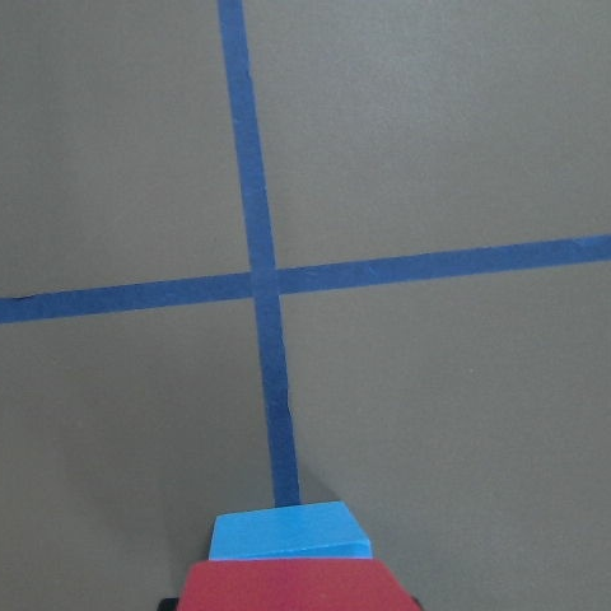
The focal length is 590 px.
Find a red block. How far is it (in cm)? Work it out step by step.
Position in the image: (295, 584)
Edges: (186, 584), (399, 584)
Apparent size = 399 - 186 = 213 px
Physical size ≈ 5.0 cm
Distance = focal length × physical size / apparent size = 590 × 5.0 / 213 = 13.8 cm
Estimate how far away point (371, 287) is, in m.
0.228
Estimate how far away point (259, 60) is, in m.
0.234
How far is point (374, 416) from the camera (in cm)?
22.4
